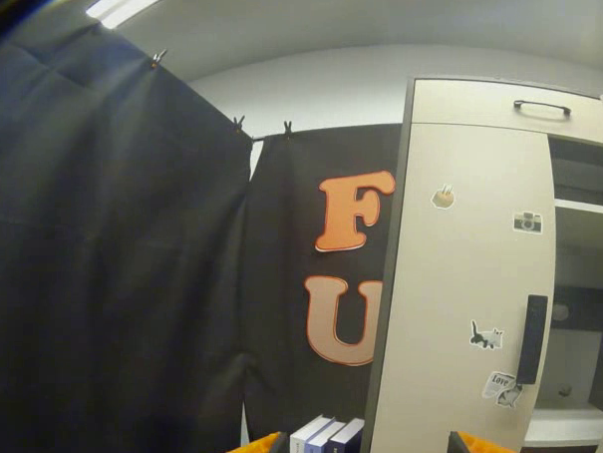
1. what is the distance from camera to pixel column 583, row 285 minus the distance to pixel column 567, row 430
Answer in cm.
24.4
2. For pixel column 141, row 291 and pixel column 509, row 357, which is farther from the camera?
pixel column 141, row 291
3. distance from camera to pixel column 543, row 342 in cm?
35.1
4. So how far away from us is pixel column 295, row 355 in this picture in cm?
109.0
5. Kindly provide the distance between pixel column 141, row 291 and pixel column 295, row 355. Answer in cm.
61.4
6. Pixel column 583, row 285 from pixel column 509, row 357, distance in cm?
42.2
